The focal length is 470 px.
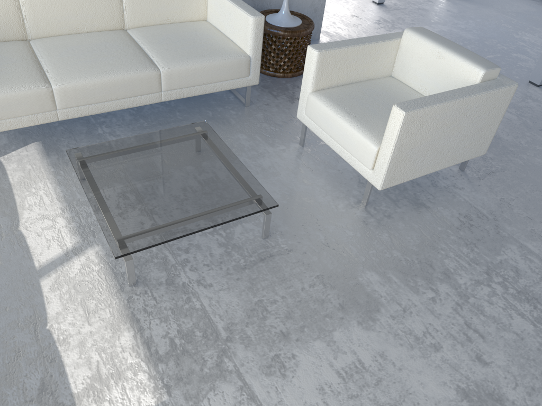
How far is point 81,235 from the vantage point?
2.09 metres

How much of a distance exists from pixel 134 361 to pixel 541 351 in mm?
1569

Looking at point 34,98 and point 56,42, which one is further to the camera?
point 56,42

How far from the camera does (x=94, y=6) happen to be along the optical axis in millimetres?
2783

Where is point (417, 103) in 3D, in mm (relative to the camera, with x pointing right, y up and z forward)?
(652, 443, 2085)

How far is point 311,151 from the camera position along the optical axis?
109 inches

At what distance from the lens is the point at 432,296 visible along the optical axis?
2021 mm

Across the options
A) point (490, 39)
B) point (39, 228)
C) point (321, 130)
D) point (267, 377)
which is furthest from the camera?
point (490, 39)

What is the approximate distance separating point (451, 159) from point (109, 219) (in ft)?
5.67

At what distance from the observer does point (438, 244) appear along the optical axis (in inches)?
89.6

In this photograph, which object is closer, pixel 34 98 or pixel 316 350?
pixel 316 350

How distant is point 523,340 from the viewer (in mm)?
1895

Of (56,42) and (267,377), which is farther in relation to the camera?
(56,42)

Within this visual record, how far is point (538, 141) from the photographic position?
3.13 metres

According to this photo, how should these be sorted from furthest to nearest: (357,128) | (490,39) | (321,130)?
1. (490,39)
2. (321,130)
3. (357,128)

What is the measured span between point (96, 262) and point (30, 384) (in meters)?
0.55

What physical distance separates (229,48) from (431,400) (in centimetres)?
220

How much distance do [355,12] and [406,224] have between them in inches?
124

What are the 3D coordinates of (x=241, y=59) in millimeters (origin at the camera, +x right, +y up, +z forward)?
(-180, 866, 2828)

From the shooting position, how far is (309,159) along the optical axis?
8.89 ft

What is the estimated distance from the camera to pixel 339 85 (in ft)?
8.68

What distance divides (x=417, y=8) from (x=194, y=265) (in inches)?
170

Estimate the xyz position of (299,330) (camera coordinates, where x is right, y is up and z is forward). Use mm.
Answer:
(110, -497, 1825)
